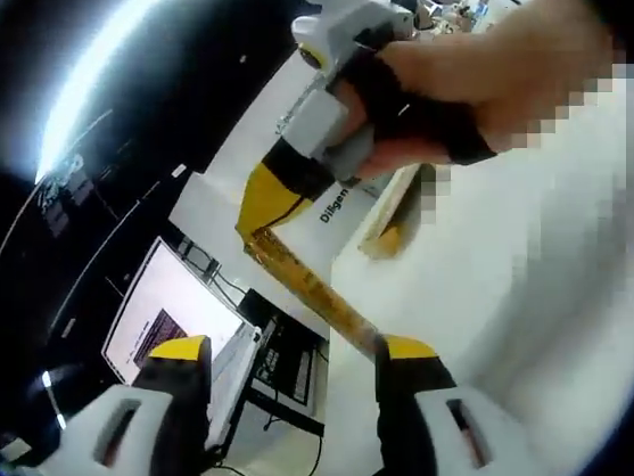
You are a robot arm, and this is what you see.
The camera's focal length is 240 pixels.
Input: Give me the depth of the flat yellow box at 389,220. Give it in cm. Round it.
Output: 44 cm
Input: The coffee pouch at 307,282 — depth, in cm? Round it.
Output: 14 cm
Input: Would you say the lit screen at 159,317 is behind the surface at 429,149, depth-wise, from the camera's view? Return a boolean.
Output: true
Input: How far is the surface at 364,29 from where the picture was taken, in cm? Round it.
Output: 9 cm
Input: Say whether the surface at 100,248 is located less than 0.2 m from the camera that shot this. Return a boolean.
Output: false
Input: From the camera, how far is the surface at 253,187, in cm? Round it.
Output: 13 cm
